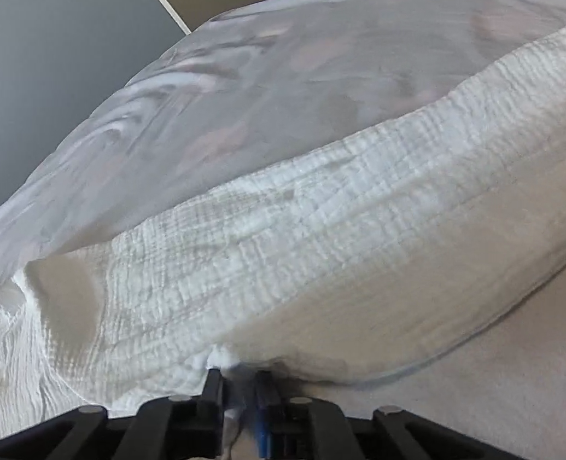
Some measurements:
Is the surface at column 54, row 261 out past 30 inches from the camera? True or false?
false
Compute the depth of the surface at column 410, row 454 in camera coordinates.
2.6 inches
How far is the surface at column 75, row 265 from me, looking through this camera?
11.7 inches
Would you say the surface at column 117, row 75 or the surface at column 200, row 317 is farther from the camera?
the surface at column 117, row 75
